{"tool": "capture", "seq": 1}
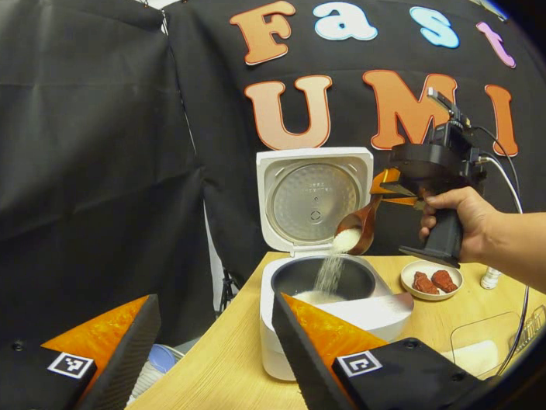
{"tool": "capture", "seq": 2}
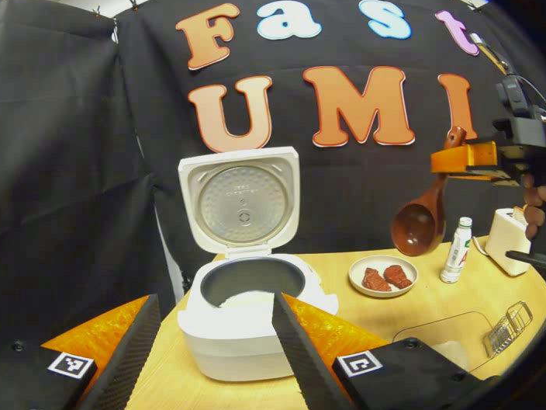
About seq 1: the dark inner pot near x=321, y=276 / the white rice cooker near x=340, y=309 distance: 23.8 cm
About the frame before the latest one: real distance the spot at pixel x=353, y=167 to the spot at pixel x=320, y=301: 34.7 cm
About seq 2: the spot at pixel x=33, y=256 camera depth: 41.5 cm
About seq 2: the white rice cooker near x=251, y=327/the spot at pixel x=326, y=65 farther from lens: the spot at pixel x=326, y=65
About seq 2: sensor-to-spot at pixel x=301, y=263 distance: 51.2 cm
